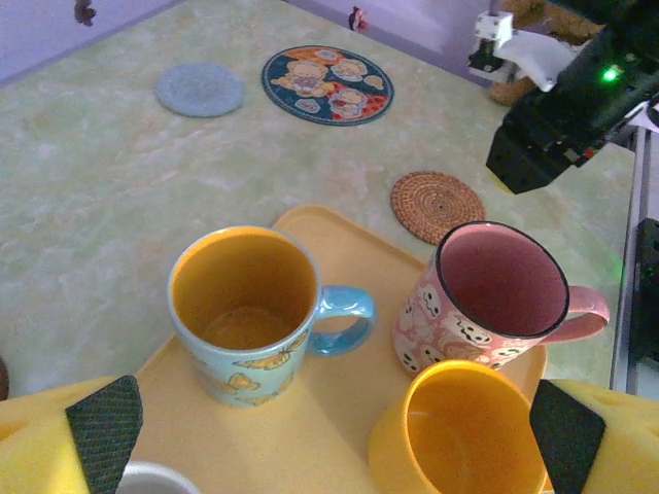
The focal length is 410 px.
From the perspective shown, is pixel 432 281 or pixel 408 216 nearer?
pixel 432 281

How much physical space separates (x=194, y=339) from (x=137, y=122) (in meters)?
0.35

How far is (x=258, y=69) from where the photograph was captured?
554 mm

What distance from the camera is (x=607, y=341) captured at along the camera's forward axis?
38.0 cm

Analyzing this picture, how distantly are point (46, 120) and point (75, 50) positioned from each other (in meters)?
0.16

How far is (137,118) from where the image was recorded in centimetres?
46.3

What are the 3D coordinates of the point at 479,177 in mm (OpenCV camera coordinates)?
(182, -84, 490)

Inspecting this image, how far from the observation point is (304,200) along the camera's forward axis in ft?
1.41

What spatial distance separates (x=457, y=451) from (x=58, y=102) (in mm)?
539

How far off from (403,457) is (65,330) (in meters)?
0.27

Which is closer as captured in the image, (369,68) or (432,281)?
(432,281)

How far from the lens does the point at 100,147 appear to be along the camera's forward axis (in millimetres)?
430

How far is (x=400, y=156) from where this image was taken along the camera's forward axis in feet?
1.61

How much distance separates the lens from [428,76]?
0.61m

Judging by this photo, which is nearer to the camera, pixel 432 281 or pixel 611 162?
pixel 432 281

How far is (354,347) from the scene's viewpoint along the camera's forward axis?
29.5cm

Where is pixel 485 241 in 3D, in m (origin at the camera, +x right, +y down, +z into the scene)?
(0.110, -0.004, 0.284)
